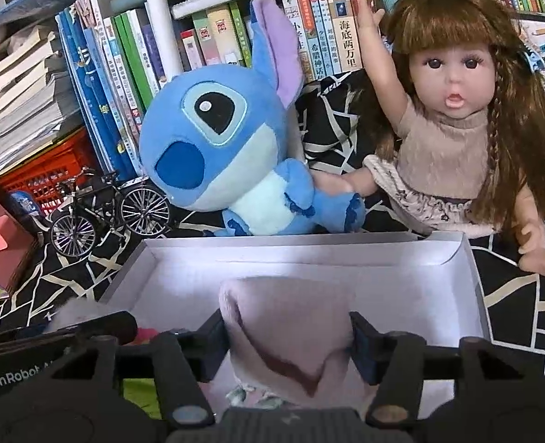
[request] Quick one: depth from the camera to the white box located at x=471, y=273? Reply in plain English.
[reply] I'd estimate 0.210 metres.
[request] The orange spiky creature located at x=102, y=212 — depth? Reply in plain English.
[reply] I don't see an orange spiky creature.
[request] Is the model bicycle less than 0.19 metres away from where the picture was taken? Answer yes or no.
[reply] No
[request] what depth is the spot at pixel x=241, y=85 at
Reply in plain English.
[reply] Its depth is about 0.251 metres.
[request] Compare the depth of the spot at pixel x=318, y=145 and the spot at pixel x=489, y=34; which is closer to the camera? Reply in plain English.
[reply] I'd say the spot at pixel x=489, y=34.
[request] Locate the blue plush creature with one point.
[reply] x=221, y=138
